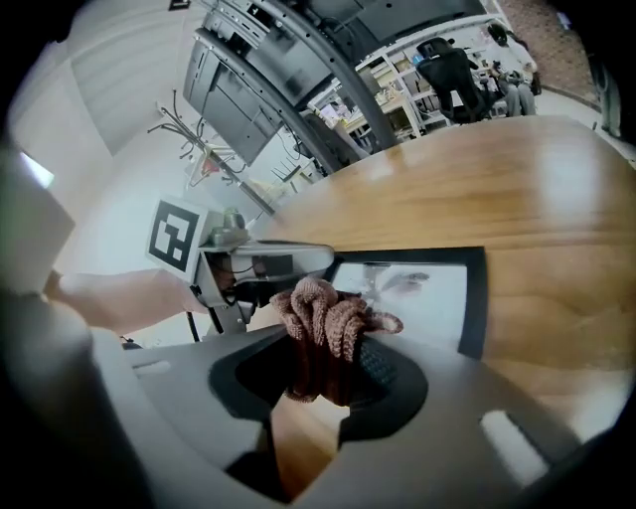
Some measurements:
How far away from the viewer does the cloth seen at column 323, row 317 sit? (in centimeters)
8.1 cm
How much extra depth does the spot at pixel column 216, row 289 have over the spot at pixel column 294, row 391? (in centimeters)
3.4 cm
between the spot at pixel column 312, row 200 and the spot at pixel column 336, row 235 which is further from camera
the spot at pixel column 312, row 200
